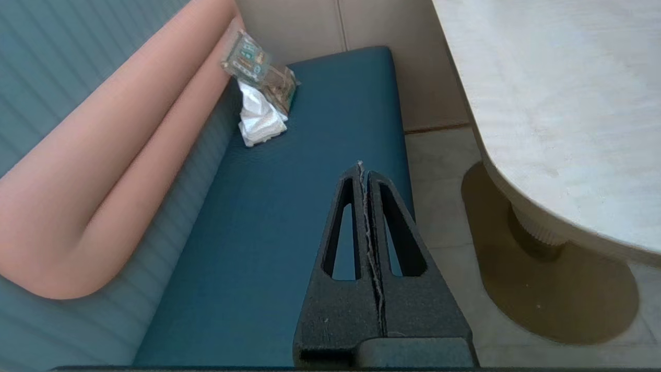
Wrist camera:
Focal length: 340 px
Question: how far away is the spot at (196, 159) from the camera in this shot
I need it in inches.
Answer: Estimated at 36.4 in.

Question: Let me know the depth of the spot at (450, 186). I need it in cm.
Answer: 139.4 cm or so.

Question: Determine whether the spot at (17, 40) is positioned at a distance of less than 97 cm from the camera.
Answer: yes

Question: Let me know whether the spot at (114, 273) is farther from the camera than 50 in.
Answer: no

